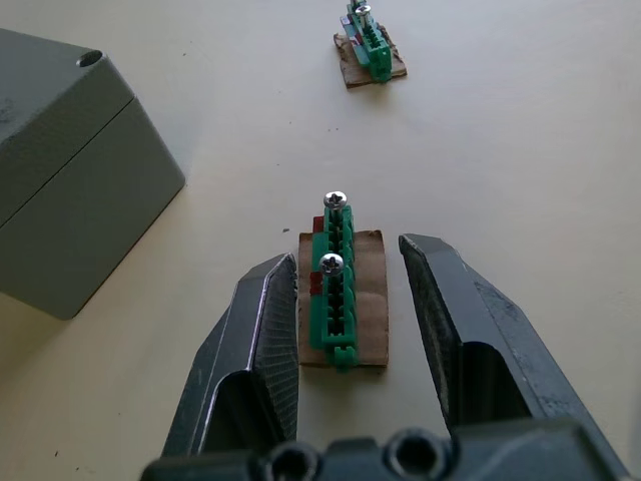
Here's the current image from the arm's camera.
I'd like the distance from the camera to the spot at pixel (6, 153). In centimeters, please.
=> 9.6
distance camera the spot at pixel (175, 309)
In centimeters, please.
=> 13.3
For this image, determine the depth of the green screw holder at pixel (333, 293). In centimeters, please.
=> 10.8
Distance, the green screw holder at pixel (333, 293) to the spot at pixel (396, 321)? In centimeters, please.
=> 2.7
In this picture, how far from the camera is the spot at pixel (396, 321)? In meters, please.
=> 0.122
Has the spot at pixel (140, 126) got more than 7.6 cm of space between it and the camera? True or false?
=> True
